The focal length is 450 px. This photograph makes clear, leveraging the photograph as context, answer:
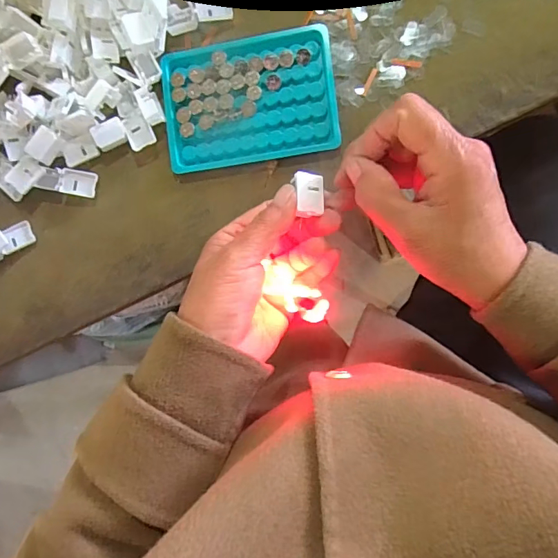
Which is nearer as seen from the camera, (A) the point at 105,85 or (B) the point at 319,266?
(B) the point at 319,266

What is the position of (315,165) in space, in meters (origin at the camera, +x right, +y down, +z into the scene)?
(0.027, -0.085, 0.336)

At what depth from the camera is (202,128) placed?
34.2cm

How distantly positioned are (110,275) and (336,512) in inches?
9.85

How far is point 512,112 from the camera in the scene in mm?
317

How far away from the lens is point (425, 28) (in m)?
0.327

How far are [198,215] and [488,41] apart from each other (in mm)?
244

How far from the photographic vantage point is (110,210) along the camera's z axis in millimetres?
359

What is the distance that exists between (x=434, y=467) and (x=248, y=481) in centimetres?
7.9

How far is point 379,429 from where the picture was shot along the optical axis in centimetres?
20.9

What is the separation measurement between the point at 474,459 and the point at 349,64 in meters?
0.276

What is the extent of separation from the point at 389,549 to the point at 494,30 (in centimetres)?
33.3

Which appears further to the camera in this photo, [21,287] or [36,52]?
[21,287]

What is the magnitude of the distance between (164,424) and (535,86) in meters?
0.330

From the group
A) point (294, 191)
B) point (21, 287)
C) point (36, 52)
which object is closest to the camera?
point (294, 191)

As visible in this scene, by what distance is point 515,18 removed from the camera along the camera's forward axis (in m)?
0.316

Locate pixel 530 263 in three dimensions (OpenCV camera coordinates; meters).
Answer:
(0.137, -0.008, 0.244)

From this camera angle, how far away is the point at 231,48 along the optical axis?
336mm

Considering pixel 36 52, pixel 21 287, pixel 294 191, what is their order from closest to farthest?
pixel 294 191 → pixel 36 52 → pixel 21 287

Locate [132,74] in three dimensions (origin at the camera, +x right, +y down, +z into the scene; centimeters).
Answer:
(-11.2, -15.7, 34.5)

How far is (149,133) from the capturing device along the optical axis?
34.2 centimetres

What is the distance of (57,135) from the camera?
344mm

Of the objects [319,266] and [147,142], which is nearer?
[319,266]
